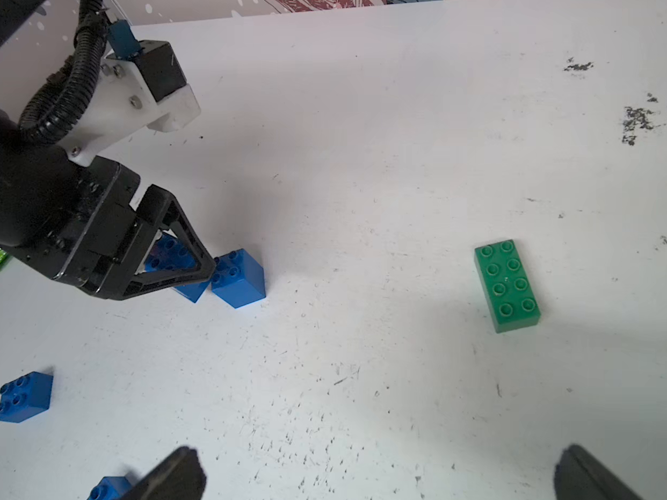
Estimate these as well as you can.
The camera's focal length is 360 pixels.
Prompt: Which direction, right or left, would you tug the green oblong studded brick @ (x=515, y=312) to get it farther from the middle of the image?
Response: right

Prompt: If the image were rotated by four quarter turns, would the green oblong studded brick @ (x=515, y=312) sit on the right or left?
Response: right

Prompt: With the camera's rightward direction counted as positive, is the sideways correction the gripper needs to line up with the small blue brick @ (x=24, y=395) negative or positive?
Response: negative

